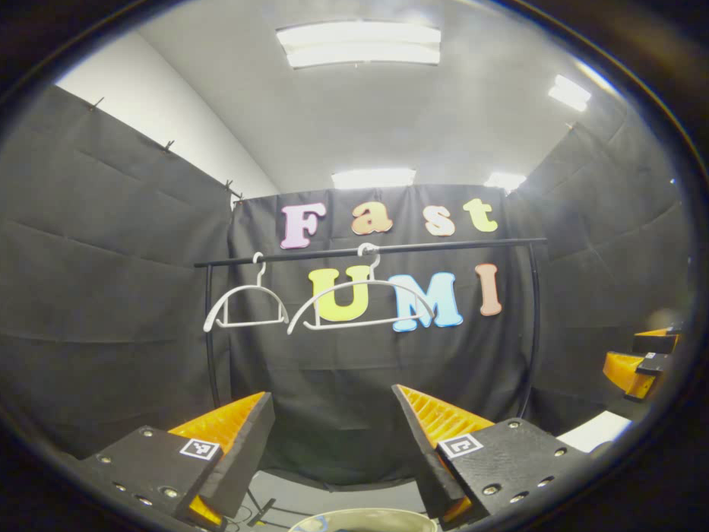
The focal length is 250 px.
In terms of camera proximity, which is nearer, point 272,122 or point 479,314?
point 479,314

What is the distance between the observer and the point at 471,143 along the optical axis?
2177mm

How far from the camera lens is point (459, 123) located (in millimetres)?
1909

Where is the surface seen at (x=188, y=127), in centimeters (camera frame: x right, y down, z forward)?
(-121.6, -122.5, 123.0)

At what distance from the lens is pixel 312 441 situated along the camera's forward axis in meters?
0.895

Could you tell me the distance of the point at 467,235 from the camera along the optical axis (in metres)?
1.390

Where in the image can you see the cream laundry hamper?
(361, 517)

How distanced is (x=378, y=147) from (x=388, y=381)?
2.556 meters

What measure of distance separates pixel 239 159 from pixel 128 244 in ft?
5.815

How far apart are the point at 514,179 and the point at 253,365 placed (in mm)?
3740

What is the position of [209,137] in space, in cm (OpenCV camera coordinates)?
(-118.9, -126.8, 152.0)

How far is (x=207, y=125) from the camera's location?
147.3 cm

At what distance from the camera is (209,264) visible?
66.6cm

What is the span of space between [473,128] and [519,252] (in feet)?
5.935

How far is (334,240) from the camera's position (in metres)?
1.442

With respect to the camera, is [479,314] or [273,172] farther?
[273,172]

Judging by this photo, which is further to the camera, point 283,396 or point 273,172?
point 273,172

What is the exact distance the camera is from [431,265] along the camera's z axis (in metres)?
1.295
